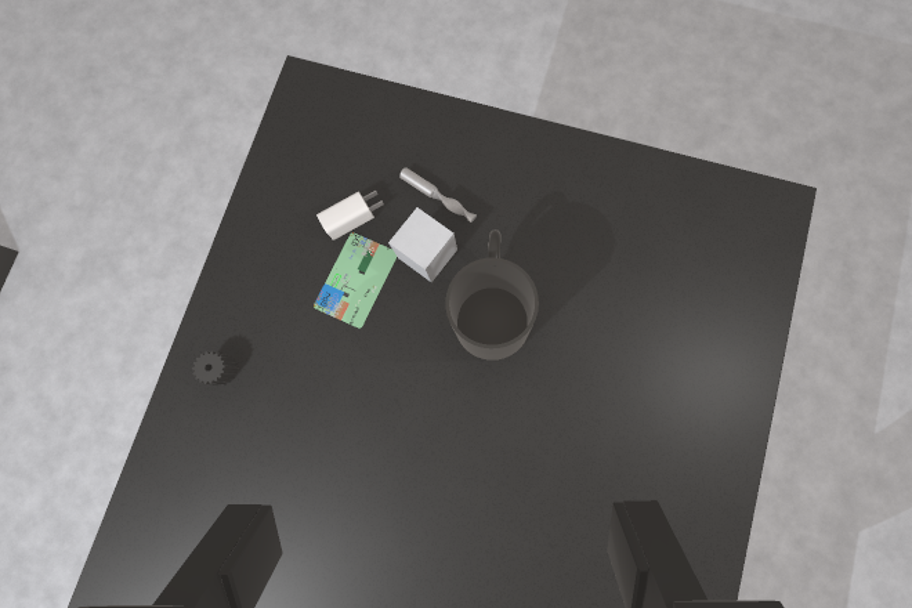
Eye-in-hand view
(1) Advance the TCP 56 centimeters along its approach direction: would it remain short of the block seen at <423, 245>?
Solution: no
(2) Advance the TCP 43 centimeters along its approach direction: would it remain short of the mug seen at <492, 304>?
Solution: no
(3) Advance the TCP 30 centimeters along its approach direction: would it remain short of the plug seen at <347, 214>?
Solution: yes
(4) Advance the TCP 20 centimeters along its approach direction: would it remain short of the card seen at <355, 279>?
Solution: yes
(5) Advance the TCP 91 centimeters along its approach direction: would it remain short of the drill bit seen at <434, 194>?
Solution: no
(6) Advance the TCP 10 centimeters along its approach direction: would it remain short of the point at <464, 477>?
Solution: yes
